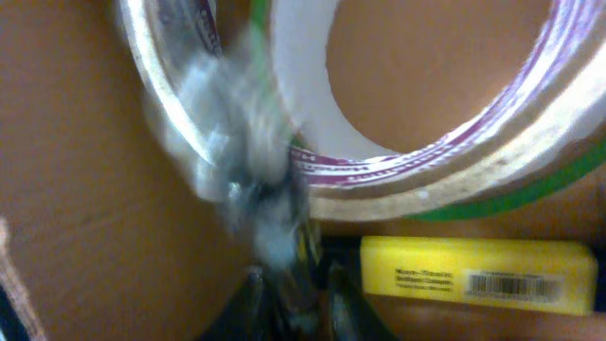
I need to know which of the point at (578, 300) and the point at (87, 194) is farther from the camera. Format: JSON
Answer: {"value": "point at (578, 300)"}
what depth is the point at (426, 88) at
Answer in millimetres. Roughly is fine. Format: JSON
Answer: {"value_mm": 113}
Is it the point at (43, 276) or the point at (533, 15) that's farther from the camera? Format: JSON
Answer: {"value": "point at (533, 15)"}
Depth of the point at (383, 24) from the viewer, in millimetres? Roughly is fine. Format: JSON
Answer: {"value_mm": 113}
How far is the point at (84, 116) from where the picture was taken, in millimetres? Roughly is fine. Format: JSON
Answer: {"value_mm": 78}
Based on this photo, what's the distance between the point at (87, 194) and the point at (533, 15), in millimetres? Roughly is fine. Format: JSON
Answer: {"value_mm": 141}
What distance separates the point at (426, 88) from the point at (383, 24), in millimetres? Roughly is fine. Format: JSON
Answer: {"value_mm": 29}
